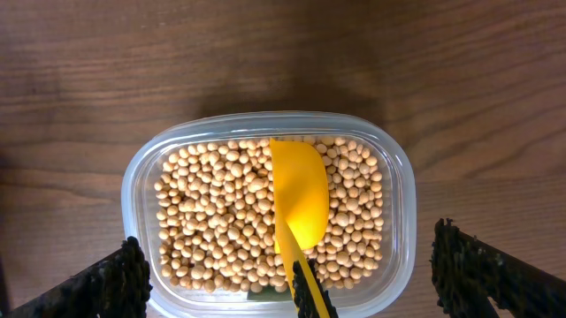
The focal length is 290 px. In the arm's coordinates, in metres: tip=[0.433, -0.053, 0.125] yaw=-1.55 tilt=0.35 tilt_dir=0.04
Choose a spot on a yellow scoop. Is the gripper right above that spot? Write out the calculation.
Yellow scoop: pixel (299, 171)
Spot straight below the gripper: (281, 222)
Offset right in the image: about 0.008 m
Offset up in the image: about 0.023 m
Image right, in the arm's axes = (cos(yaw), sin(yaw)) = (cos(-1.55), sin(-1.55)) = (0.021, -1.000)
Image up, in the arm's axes = (-sin(yaw), cos(yaw)) = (1.000, 0.021)
Move = offset right * image right + offset up * image up = 0.008 * (0.021, -1.000) + 0.023 * (1.000, 0.021) = (0.023, -0.008) m
New position = tip + move = (0.433, -0.053) + (0.023, -0.008) = (0.456, -0.061) m
Distance to move = sqrt(0.023^2 + (-0.008)^2) = 0.024 m
Lined up (within 0.02 m)? 0.024 >= 0.02, so no
